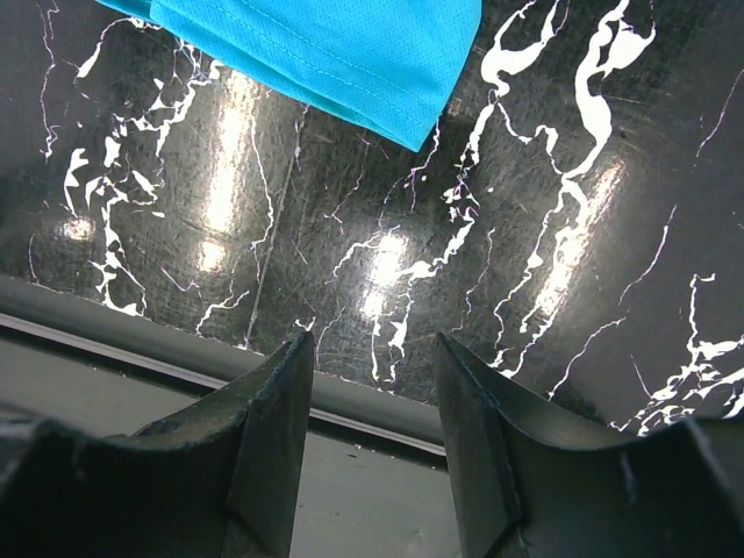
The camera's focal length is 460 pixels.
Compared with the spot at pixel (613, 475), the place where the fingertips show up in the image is higher.
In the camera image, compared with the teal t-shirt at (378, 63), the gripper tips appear lower.
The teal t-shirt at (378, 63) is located 11.2 centimeters from the end effector's fingertips.
